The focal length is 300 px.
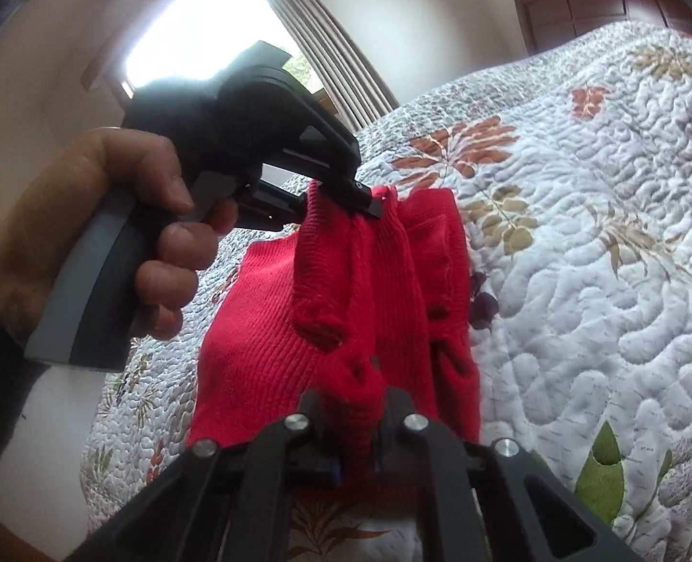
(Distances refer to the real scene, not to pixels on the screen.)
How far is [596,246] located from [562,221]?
0.032 meters

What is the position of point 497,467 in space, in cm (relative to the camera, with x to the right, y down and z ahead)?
(3.8, 4.7, 5.7)

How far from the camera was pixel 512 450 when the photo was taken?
0.061m

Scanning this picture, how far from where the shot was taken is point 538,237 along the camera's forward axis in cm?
14.7

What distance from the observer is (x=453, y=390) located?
0.106 metres

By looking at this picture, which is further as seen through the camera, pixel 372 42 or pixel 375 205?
pixel 372 42

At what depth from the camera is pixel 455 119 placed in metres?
0.309

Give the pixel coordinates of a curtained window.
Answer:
(237, 40)

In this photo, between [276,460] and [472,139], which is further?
[472,139]

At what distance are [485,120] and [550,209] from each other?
7.45 inches

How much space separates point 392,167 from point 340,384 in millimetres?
280

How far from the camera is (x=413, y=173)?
0.277 meters

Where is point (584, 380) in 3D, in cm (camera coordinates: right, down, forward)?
(9.4, 3.8, 8.3)

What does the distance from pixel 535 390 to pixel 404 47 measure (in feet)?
6.787

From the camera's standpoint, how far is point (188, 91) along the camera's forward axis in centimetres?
8.0

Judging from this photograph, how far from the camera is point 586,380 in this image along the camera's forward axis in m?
0.083

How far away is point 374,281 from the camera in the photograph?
139mm

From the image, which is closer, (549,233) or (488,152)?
(549,233)
